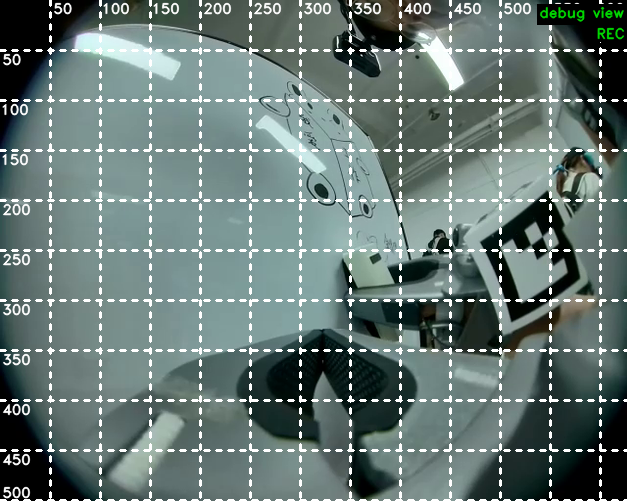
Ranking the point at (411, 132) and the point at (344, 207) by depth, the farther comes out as the point at (411, 132).
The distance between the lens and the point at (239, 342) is 0.086 meters.
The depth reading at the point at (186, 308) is 0.069 meters.
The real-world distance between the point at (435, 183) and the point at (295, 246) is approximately 2.730 meters.
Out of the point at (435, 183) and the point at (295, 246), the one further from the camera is the point at (435, 183).
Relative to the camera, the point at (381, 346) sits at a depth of 0.075 meters.
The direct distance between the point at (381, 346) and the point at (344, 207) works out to 0.177 meters.
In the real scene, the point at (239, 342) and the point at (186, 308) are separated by 0.042 meters, point to point.
